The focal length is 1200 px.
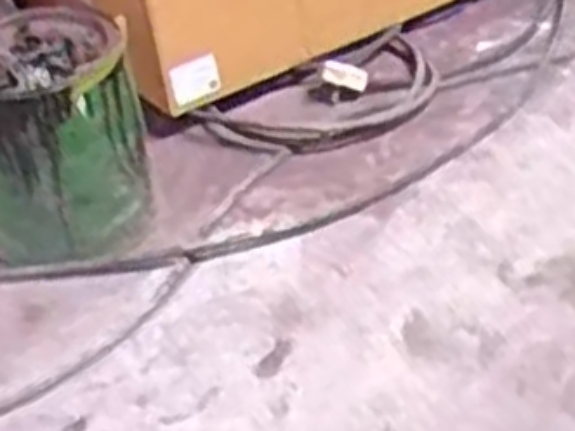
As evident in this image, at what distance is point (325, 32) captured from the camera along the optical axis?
130.8 cm

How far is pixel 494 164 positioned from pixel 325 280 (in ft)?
0.750

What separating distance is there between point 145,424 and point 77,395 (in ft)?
0.258

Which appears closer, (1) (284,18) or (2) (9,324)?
(2) (9,324)

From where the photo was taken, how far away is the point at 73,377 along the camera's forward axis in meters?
1.000

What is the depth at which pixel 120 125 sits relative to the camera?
41.73 inches

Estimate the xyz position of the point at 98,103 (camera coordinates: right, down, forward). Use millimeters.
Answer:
(-160, -96, 1043)

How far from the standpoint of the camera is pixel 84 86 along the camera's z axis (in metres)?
1.022

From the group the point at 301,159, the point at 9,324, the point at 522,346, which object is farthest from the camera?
the point at 301,159

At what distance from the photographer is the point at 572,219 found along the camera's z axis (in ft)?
3.658

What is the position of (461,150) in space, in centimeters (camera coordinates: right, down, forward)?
(17.5, -6.6, 119.6)

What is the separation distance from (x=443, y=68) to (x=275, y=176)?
251 millimetres

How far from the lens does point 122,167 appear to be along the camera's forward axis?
108.9 centimetres

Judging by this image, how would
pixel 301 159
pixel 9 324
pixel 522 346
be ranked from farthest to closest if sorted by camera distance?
pixel 301 159, pixel 9 324, pixel 522 346

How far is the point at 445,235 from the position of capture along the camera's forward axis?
1112 millimetres

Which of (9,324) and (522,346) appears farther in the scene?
(9,324)

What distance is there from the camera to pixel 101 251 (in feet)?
3.711

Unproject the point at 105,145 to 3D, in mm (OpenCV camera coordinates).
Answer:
(-155, -61, 1049)

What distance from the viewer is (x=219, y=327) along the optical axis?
1045 mm

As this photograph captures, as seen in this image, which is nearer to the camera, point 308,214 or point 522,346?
point 522,346

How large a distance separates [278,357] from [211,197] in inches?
8.63

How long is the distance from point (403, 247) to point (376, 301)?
7.1 centimetres

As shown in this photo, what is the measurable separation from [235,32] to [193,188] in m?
0.175
